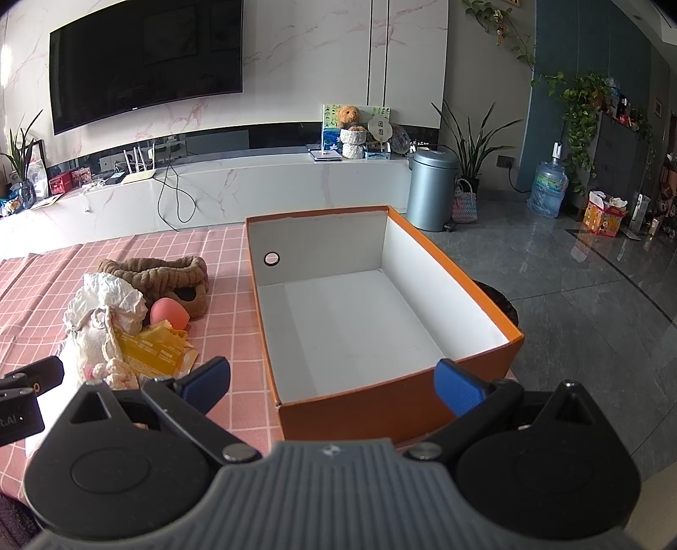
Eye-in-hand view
Do you see an empty orange box anywhere? (Y/N)
Y
Locate the grey bin and estimate the distance from the camera (feet). Don't guess: give "NOT_FOUND" if it isn't shown.
column 431, row 190, 6.3 ft
Estimate depth: pixel column 407, row 209. Use feet. Number only.
7.0
How do pixel column 595, row 439 and pixel column 536, row 165 compare, which is closer to the camera?
pixel column 595, row 439
How far is it from pixel column 375, row 48 over to the tiled floor at pixel column 592, row 297, in feet? Number only. Don't guess: give "NOT_FOUND" if it isn't shown.
7.3
